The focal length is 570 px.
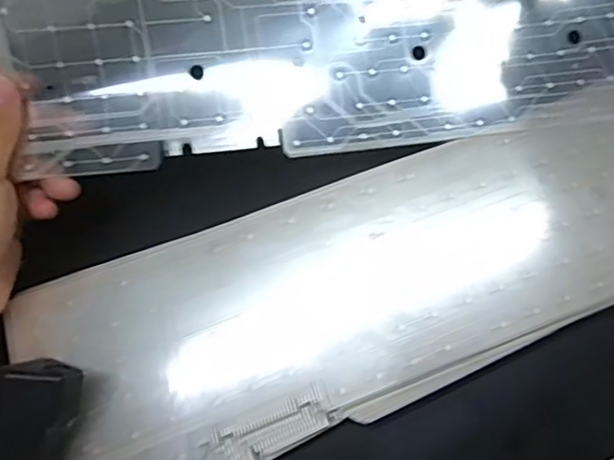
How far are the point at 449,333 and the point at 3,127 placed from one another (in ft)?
0.832

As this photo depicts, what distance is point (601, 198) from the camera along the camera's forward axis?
0.294 m

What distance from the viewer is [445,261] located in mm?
301

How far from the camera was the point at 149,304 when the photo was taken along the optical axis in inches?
13.04

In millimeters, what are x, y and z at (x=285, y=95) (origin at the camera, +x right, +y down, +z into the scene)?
(-10, -77, 329)

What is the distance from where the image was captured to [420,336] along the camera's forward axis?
0.961ft

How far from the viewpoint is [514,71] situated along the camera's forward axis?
311 mm

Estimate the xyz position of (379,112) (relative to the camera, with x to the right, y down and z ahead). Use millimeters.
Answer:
(43, -68, 325)

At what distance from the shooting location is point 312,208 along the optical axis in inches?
12.80

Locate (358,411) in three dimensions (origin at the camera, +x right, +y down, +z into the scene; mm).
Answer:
(28, 89, 296)

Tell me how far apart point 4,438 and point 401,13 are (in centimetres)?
28.5

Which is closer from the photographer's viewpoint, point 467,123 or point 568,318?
point 568,318

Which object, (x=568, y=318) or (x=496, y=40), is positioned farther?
(x=496, y=40)

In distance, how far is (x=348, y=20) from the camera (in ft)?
1.063

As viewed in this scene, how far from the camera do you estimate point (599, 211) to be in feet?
0.956

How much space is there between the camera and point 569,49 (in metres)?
0.308

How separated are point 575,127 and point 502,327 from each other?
12.5cm

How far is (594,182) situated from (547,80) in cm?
6.6

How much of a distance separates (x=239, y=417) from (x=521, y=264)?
162mm

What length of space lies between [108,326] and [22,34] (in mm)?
158

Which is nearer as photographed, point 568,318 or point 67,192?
point 568,318
